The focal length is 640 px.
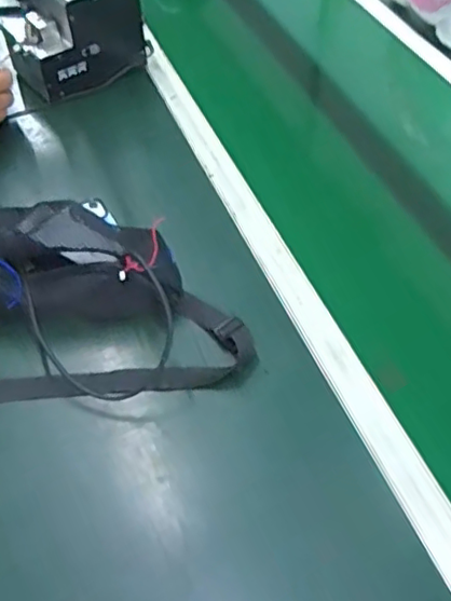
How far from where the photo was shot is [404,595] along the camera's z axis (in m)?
0.55

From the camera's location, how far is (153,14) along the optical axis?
4.204 feet

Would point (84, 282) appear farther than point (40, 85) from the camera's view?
No

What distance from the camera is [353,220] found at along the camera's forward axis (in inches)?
50.01

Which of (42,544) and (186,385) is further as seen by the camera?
(186,385)

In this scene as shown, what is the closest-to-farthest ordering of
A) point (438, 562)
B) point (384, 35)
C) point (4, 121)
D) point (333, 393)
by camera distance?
point (438, 562)
point (333, 393)
point (4, 121)
point (384, 35)

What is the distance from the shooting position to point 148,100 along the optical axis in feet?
3.03

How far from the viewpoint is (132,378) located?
2.119 feet

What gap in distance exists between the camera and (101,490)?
580 mm

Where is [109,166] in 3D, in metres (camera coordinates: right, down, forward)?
(-0.163, -0.189, 0.898)

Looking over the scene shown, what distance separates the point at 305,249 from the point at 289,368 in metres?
0.70

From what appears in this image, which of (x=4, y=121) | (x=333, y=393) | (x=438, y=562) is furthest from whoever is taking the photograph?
(x=4, y=121)

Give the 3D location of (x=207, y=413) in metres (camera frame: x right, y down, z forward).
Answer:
(-0.017, 0.111, 0.640)

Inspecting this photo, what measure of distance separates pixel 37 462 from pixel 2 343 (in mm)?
136

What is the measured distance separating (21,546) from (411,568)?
33.1 centimetres

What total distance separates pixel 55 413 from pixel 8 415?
4.6cm

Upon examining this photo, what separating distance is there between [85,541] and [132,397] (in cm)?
13.2

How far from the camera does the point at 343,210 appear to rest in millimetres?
1270

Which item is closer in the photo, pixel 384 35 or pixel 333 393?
pixel 333 393

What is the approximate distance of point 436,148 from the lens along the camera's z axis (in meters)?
1.21

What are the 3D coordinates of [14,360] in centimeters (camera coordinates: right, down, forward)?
(-21.3, 6.0, 66.5)

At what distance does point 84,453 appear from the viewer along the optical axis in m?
0.60

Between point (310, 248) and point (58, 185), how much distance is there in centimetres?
58.6
